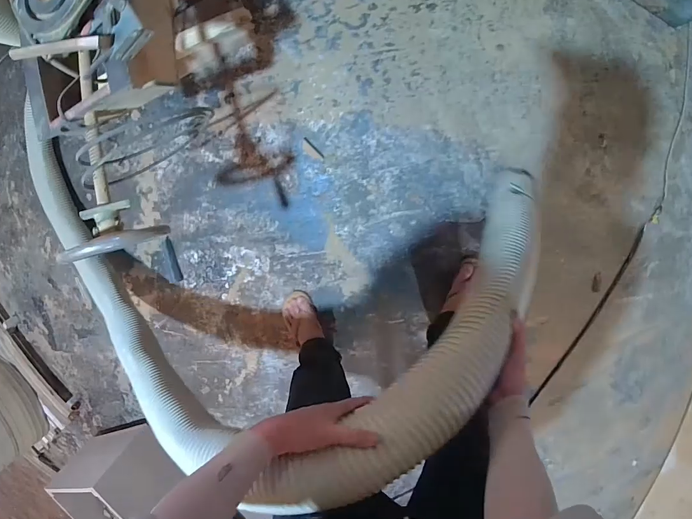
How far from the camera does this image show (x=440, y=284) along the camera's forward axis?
1151 millimetres

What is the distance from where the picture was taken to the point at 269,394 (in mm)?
1390

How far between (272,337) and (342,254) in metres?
0.401

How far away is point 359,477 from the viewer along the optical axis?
0.465 m

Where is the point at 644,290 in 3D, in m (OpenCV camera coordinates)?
(1.016, 0.077, 1.038)

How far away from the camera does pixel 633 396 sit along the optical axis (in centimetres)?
113.0

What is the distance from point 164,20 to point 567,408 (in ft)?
5.269

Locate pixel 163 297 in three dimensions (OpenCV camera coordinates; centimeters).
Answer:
(-65.8, 13.1, 130.5)

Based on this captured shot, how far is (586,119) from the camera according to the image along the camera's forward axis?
3.028 feet

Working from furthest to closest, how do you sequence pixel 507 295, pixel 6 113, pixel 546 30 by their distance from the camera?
pixel 6 113 > pixel 546 30 > pixel 507 295

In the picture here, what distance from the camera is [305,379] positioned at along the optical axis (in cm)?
110.1

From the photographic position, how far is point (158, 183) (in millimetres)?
1191

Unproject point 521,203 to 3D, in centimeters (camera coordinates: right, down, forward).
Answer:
(40.6, -13.3, 83.3)

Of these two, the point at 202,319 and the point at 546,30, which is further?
the point at 202,319

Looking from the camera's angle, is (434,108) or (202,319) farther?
(202,319)

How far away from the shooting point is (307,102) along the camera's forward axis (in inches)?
41.22

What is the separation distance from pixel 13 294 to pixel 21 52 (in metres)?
1.646

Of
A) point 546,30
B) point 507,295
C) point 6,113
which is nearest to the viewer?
point 507,295

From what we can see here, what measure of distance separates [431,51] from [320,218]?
584 millimetres

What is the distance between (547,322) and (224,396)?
1205 millimetres

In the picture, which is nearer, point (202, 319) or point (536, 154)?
point (536, 154)

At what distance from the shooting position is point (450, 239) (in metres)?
1.112

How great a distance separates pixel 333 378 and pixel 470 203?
0.631 meters
